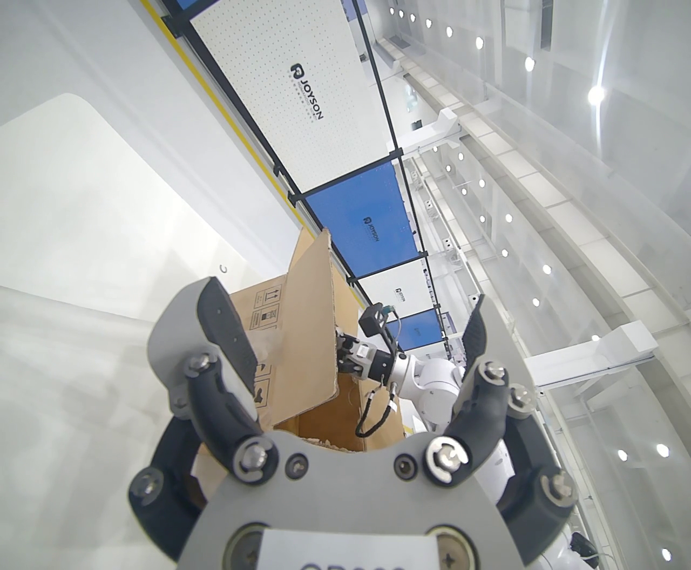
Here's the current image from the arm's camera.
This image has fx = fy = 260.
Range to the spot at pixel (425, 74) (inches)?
Roughly 285.1 in.
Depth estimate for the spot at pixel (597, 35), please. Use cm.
Close to 328.1 cm.
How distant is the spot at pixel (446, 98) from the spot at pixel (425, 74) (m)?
I'd say 1.172 m.
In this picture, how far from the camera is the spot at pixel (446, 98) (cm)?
Roughly 687.7 cm from the viewpoint.
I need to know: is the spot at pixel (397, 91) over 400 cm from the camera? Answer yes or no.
yes
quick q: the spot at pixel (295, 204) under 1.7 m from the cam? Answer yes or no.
no
